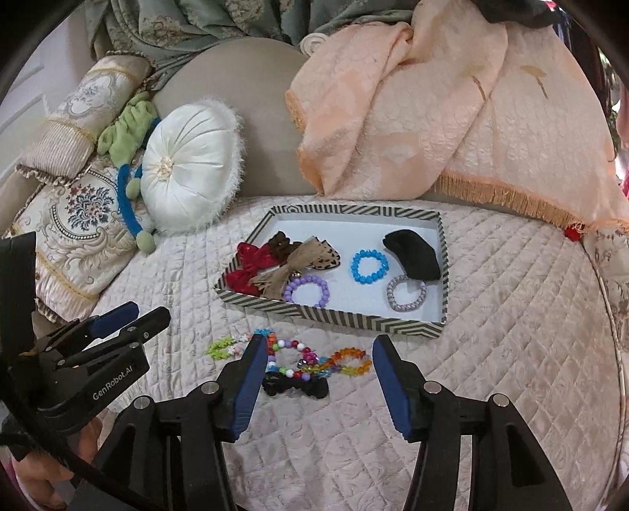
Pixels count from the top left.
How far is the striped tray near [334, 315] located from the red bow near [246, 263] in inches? 7.3 inches
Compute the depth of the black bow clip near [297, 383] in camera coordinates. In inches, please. 9.6 inches
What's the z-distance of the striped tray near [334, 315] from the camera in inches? 11.3 inches
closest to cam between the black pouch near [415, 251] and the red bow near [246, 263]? The black pouch
